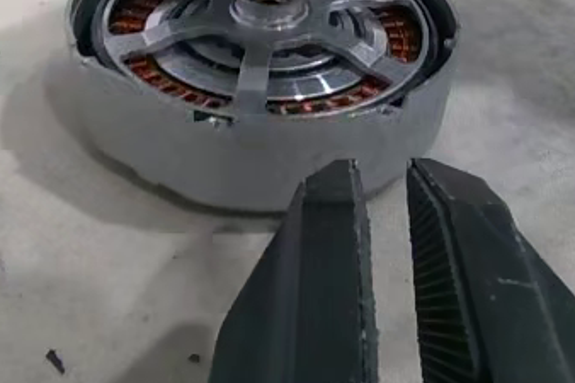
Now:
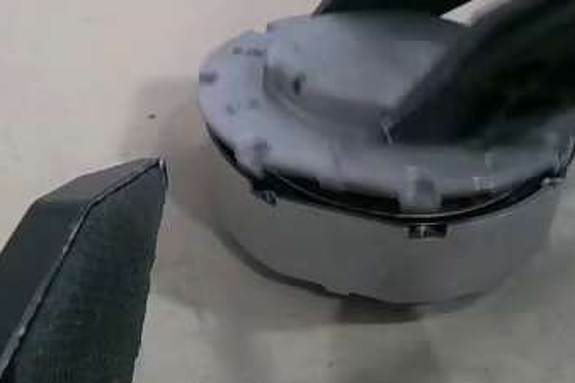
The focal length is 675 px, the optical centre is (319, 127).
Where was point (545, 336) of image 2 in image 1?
hidden
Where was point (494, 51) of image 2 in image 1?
moved
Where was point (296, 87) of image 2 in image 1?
moved
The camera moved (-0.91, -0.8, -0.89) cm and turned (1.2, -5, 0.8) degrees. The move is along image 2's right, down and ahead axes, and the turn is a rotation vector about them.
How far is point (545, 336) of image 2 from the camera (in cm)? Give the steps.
Match in image 1: hidden, so can't triangulate
Depth by eye ≈ 14.7 cm
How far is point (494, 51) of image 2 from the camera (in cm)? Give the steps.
Match in image 1: it moved, so can't triangulate
Depth by eye ≈ 12.0 cm
